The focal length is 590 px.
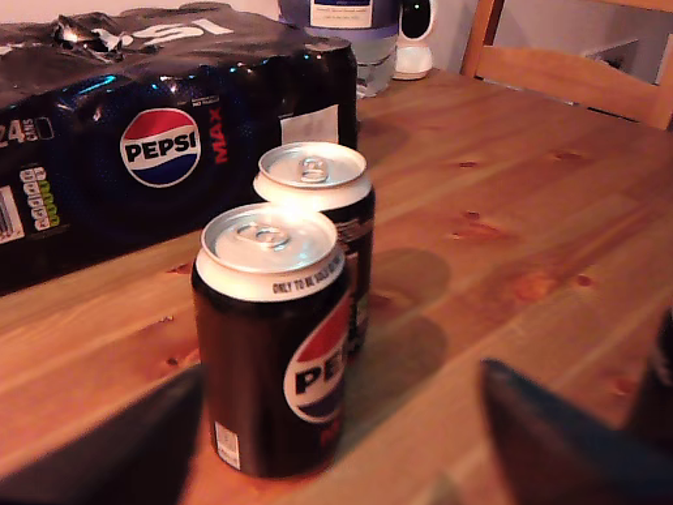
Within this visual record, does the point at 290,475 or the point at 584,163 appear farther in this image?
the point at 584,163

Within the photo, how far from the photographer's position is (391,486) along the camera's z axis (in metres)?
0.270

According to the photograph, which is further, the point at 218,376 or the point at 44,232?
the point at 44,232

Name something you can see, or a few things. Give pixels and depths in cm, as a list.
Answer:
- shrink-wrapped multipack [93, 152]: 38.3 cm

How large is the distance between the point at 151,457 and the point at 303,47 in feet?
1.417

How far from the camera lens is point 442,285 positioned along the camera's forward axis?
40.6 centimetres

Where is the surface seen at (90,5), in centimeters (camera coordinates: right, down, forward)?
(-25.4, -25.5, 60.6)

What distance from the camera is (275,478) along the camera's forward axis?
0.262m

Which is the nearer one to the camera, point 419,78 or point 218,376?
point 218,376

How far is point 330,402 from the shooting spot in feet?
0.831

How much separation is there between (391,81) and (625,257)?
462mm

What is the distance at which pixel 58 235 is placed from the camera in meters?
0.386

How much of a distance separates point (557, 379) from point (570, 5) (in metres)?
1.134

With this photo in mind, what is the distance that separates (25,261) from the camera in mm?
379

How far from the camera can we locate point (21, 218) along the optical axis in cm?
36.7

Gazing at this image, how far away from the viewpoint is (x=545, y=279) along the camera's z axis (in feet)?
1.368

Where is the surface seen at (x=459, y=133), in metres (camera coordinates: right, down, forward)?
(0.136, -0.131, 0.654)

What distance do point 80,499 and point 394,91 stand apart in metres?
0.750
